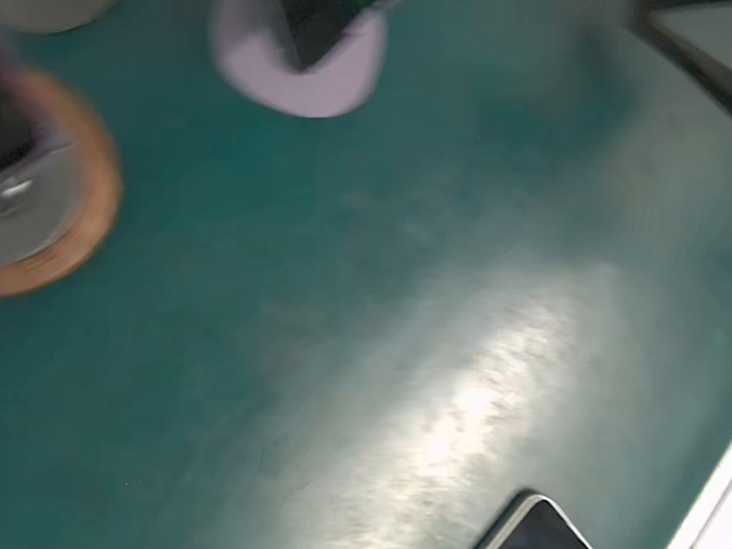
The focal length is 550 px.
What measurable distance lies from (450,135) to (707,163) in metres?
0.189

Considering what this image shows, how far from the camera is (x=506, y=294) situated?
31.4 centimetres

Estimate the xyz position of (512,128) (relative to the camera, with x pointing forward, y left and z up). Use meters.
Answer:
(0.323, -0.089, 0.081)

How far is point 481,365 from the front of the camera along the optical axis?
307mm

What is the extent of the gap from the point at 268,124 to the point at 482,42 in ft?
0.445

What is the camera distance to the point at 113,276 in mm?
264

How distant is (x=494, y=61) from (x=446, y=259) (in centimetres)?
11.5

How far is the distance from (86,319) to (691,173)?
0.367 m

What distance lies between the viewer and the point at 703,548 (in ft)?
1.101

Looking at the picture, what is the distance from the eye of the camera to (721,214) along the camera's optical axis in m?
0.356

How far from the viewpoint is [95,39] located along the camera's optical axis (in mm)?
270

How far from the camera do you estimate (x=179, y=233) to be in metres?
0.273

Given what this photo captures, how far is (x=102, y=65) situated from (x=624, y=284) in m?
0.308

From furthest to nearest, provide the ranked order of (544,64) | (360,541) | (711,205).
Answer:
(711,205) → (544,64) → (360,541)

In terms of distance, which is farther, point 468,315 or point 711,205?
point 711,205

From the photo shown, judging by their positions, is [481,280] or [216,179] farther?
[481,280]

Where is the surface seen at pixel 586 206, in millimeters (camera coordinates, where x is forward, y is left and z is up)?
(331, -137, 39)

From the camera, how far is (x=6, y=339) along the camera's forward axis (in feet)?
0.827

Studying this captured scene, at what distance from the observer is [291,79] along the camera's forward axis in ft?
0.951

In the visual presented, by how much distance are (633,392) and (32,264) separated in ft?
1.083

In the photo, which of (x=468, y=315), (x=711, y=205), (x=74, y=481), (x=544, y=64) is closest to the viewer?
(x=74, y=481)

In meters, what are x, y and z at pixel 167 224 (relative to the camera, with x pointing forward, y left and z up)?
(0.272, 0.094, 0.022)

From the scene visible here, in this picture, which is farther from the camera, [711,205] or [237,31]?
[711,205]
